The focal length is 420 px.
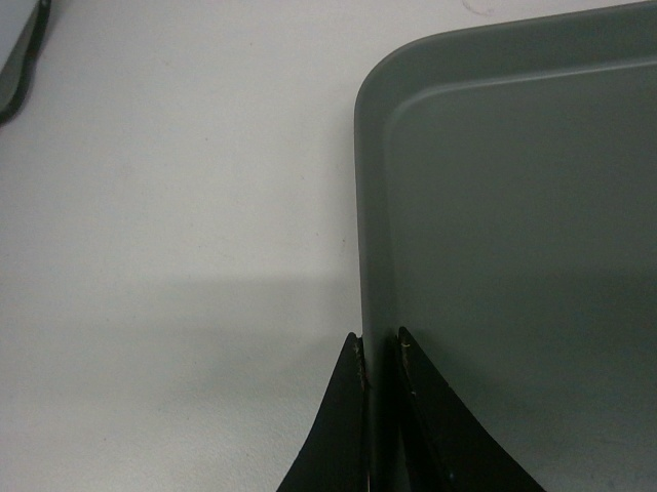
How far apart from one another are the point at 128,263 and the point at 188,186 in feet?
0.114

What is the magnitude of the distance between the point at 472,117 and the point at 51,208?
6.38 inches

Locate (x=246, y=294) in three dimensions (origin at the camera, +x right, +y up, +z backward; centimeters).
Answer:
(-2.6, -1.2, -12.5)

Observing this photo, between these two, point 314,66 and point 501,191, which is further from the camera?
point 314,66

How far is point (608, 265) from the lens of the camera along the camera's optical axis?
0.346ft

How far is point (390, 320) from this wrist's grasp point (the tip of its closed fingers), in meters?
0.009

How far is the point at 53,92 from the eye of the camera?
20.0 cm

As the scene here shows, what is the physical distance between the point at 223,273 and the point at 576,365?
0.100 metres

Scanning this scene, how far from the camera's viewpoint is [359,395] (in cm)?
7.6

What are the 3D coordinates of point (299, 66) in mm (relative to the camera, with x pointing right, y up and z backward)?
(-15, 78, -171)

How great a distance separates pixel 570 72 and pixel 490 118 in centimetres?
3.0

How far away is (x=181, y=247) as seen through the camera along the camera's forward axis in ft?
0.455

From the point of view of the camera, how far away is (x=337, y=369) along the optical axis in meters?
0.082

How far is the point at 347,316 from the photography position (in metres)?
0.113

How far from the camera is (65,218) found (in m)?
0.157

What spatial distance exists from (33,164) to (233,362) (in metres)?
0.138

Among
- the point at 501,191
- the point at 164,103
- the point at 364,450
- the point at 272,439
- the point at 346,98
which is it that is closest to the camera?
the point at 364,450

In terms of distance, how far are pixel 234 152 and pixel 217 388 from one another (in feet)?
0.284

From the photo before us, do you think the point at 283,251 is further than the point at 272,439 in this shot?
Yes

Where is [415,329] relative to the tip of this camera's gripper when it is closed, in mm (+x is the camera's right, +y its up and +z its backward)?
(12, 3, -5)

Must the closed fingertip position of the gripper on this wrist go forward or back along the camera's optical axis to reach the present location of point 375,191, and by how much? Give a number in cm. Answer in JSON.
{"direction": "forward", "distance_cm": 2.7}

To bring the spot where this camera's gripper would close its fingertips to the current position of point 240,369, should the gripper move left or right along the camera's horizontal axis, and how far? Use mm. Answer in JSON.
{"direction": "left", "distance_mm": 35}

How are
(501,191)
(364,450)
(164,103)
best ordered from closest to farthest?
(364,450) < (501,191) < (164,103)

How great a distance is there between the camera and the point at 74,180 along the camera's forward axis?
0.167 metres

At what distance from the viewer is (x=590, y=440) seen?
0.088m

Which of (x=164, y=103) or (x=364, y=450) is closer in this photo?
(x=364, y=450)

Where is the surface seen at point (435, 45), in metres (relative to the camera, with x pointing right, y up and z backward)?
(0.032, 0.066, -0.131)
